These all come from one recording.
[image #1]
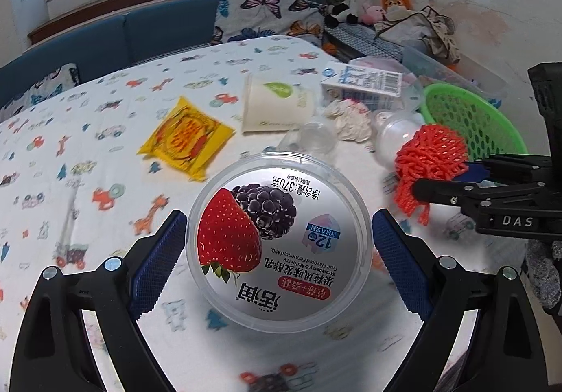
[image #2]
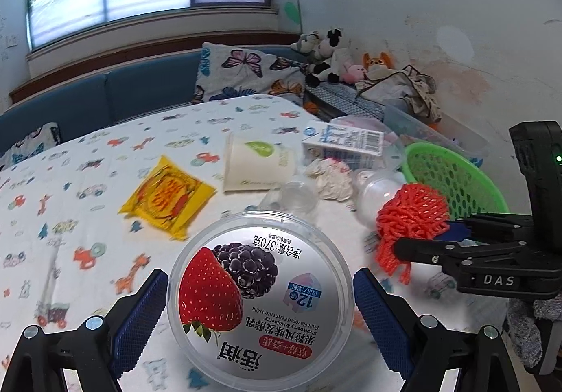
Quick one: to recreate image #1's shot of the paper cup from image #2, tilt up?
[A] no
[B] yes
[A] no
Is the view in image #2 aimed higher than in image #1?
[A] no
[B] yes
[B] yes
